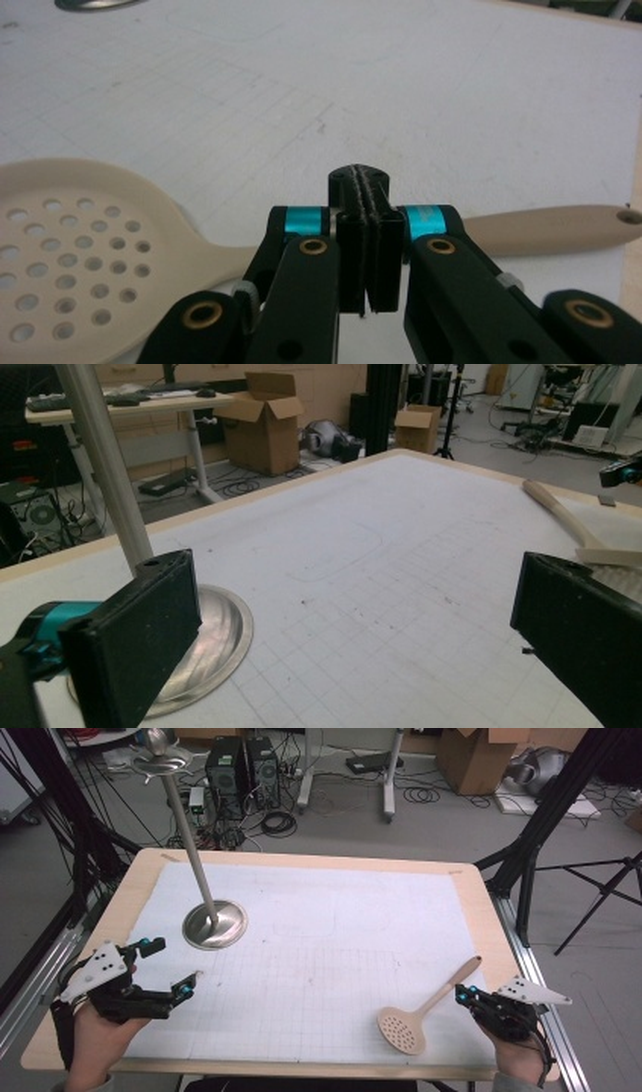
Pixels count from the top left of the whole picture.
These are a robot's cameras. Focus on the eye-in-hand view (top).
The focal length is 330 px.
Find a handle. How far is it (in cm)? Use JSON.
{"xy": [545, 228], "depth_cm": 15.9}
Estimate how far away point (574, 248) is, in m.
0.161
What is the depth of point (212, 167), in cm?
21.9
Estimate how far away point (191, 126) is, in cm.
24.9
